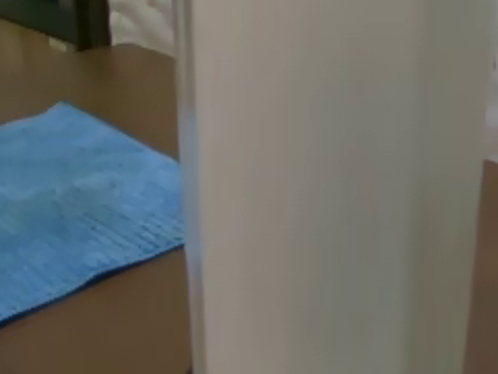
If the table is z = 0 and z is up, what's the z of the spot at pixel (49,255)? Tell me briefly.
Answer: Relative to the table, the height of the spot at pixel (49,255) is 0.000 m.
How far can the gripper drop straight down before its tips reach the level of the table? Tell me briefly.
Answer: The tool tip's height over the table is 0.163 m.
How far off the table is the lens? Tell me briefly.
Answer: The lens's height over the table is 0.232 m.
